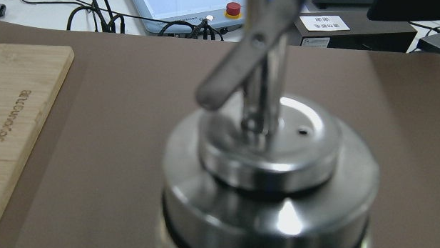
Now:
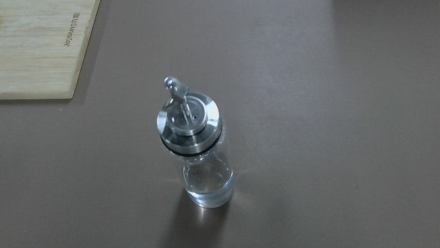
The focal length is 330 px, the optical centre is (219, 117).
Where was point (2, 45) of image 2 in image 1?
out of view
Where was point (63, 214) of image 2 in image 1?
out of view
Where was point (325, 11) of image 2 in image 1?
[382, 110]
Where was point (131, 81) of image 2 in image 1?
[107, 205]
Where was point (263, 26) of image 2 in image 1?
hidden
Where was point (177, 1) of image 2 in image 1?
[179, 84]
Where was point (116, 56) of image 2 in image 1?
[84, 161]
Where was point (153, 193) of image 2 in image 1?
out of view
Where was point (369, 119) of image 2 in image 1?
out of view
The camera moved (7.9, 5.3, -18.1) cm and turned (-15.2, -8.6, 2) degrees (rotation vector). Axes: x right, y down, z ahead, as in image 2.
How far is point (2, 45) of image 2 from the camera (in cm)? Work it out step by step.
Same point in image 1: out of view, so can't triangulate
Estimated depth ~ 52.0 cm
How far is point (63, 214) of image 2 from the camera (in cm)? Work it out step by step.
Same point in image 1: out of view, so can't triangulate
Estimated depth ~ 40.2 cm
